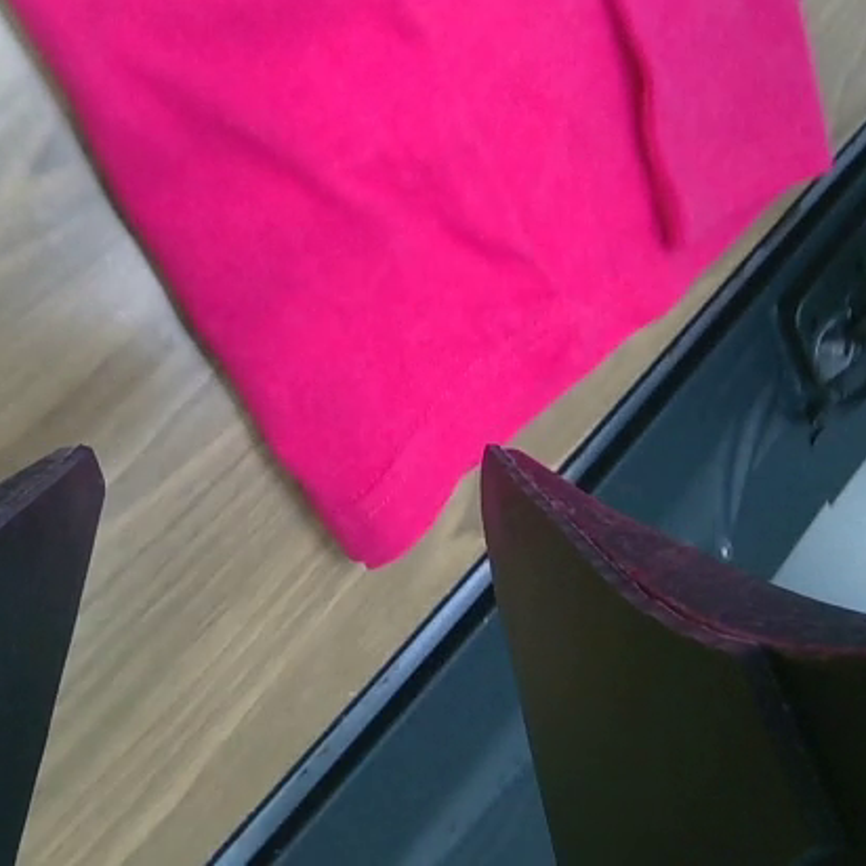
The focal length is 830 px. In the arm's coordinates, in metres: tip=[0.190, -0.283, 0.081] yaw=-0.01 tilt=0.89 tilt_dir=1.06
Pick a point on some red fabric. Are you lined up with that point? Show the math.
Red fabric: pixel (429, 120)
Where the gripper would land, going straight down: (157, 403)
Error right in the image ≈ 0.080 m
Error up in the image ≈ 0.075 m
Image right, in the arm's axes = (cos(yaw), sin(yaw)) = (cos(-0.01), sin(-0.01)) = (1.000, -0.010)
Image up, in the arm's axes = (-sin(yaw), cos(yaw)) = (0.010, 1.000)
Move = error right × image right + error up × image up = 0.080 × (1.000, -0.010) + 0.075 × (0.010, 1.000) = (0.081, 0.074) m
Target = tip + move = (0.190, -0.283) + (0.081, 0.074) = (0.271, -0.209) m
Distance to move = √(0.081² + 0.074²) = 0.110 m
Lined up (within 0.02 m)? 0.110 ≥ 0.02, so no
